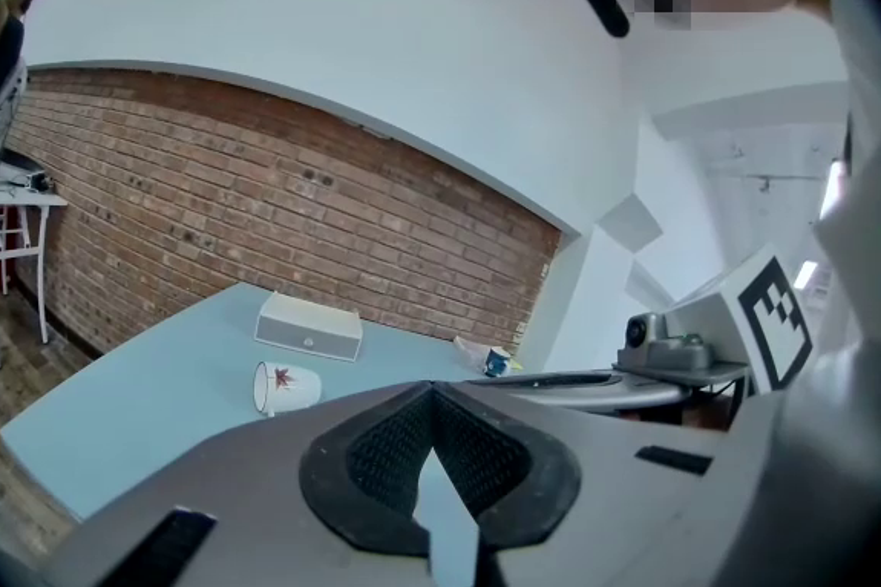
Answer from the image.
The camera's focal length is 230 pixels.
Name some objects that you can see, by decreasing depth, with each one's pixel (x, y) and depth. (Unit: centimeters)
white drawer box: [284, 321], 45.4 cm
white mug: [278, 386], 27.3 cm

